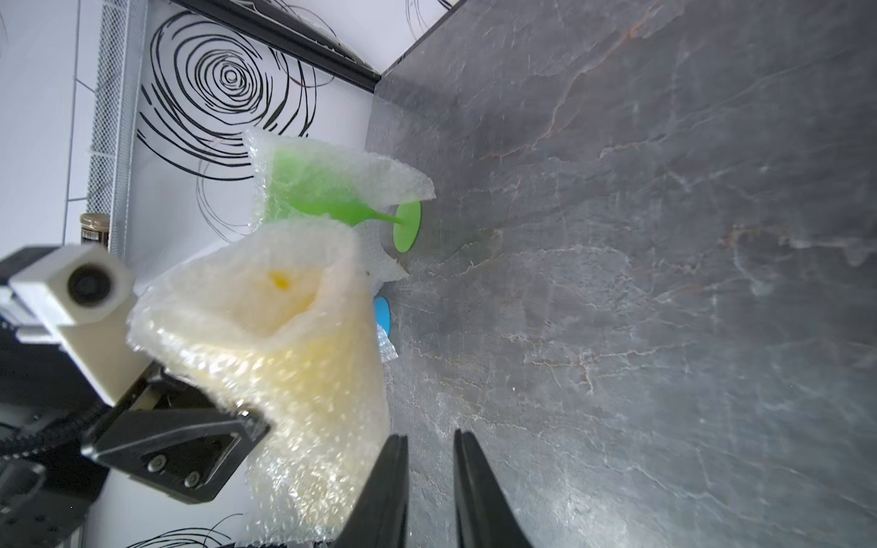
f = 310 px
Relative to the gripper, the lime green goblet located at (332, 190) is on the left.
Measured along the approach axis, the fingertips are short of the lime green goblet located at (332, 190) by 255 millimeters.
